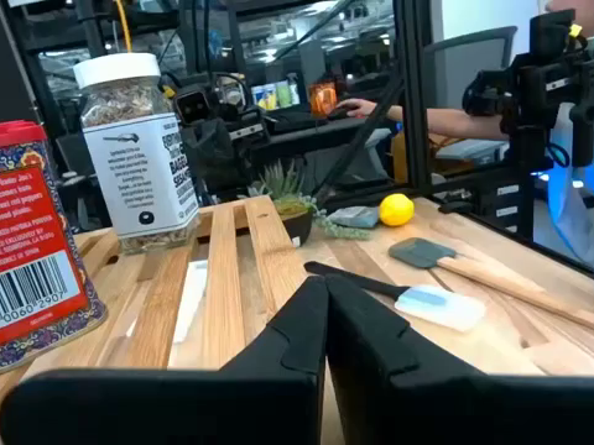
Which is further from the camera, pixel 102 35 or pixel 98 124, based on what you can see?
pixel 102 35

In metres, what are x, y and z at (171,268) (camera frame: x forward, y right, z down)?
(0.202, -0.065, 0.024)

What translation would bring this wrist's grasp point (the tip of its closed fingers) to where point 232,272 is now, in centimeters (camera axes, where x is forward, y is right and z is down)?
(7.2, -3.5, 0.3)

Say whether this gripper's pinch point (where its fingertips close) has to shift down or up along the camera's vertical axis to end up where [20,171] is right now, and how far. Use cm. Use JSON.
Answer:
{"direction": "up", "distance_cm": 3.8}

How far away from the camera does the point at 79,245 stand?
0.927 ft

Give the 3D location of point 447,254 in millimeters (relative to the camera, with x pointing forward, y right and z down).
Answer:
(505, 186, 39)

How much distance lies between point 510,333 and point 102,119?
0.361 m

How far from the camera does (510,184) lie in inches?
31.64

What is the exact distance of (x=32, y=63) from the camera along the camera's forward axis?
2532mm

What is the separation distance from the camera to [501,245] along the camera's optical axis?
50.9cm

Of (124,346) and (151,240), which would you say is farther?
(151,240)

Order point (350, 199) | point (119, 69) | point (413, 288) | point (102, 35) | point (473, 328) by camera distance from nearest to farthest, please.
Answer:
1. point (119, 69)
2. point (473, 328)
3. point (413, 288)
4. point (350, 199)
5. point (102, 35)

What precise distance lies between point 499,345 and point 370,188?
46.9 cm

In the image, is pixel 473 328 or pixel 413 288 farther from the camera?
pixel 413 288

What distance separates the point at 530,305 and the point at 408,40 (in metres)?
0.515

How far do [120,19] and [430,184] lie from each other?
89.6cm

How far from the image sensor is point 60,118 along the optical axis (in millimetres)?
2661

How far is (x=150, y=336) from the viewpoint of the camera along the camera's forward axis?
14.5 cm

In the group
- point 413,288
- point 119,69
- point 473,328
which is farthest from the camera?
point 413,288

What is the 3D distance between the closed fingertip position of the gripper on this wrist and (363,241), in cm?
49.3

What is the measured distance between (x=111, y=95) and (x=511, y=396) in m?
0.226

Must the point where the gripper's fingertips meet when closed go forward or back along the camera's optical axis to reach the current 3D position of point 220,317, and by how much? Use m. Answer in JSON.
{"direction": "forward", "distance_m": 0.038}

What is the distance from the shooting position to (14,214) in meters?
0.135

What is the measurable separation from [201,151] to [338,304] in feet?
1.521

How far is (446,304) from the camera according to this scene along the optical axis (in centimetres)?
40.9

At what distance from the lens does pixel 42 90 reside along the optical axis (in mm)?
2586

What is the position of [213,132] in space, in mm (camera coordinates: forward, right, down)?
(526, -111, -118)
